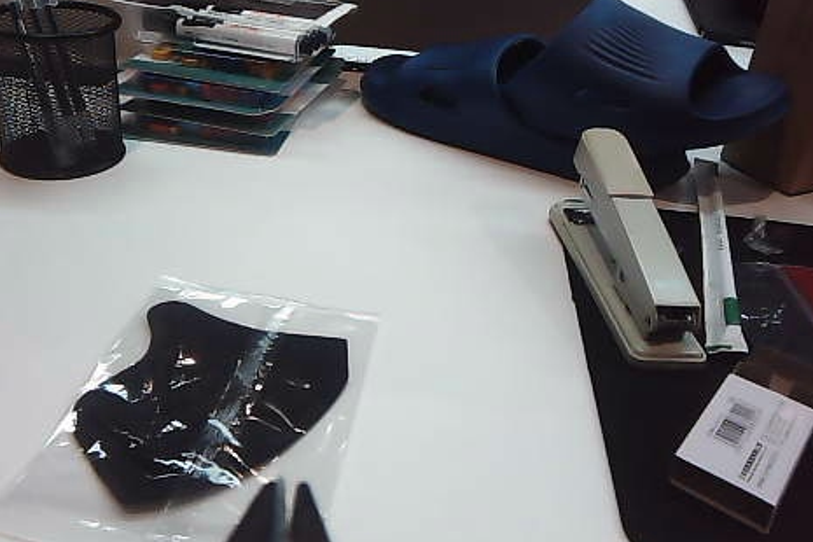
* **gap fingertips the stapler at (630,245):** 34 cm.
* **end effector advance needed to reach the mask at (212,399):** 19 cm.
* **the mask at (212,399) lateral offset from the jaws:** Left: 6 cm.
